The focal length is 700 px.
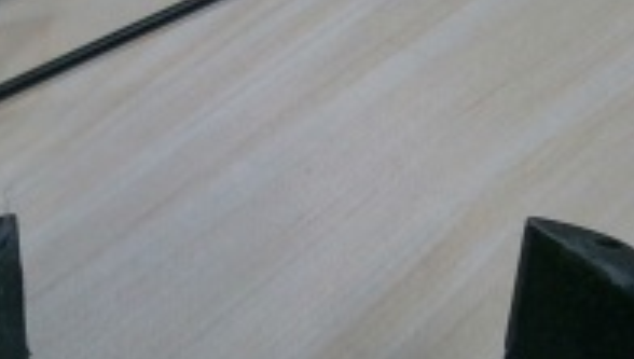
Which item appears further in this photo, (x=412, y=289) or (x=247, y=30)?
(x=247, y=30)

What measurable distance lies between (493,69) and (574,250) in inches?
4.54

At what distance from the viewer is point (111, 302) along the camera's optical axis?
140 mm

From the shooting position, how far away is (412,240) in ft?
0.537

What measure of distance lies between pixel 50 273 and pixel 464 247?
9.2 cm

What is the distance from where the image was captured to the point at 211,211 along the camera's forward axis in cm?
15.7

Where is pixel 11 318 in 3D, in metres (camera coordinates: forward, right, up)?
(0.086, -0.040, -0.018)

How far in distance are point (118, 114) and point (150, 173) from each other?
0.019 meters

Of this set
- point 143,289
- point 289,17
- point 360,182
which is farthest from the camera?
point 289,17

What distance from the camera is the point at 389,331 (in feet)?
0.492

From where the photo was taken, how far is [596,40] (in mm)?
213

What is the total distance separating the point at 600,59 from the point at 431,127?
58mm

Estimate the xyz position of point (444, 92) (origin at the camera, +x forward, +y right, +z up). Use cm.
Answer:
(19.1, 3.2, 2.2)

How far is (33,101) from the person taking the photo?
164 millimetres

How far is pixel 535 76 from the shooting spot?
0.200 m

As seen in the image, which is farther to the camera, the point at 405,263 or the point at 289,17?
the point at 289,17

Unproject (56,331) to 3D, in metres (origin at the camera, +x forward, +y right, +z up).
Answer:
(0.134, -0.052, -0.031)

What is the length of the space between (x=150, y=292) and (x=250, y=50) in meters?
0.074

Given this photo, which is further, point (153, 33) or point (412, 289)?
point (153, 33)

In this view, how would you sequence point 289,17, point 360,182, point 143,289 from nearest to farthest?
1. point 143,289
2. point 360,182
3. point 289,17

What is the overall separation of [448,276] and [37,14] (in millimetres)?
123

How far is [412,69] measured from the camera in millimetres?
193

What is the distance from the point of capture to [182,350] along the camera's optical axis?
138 mm
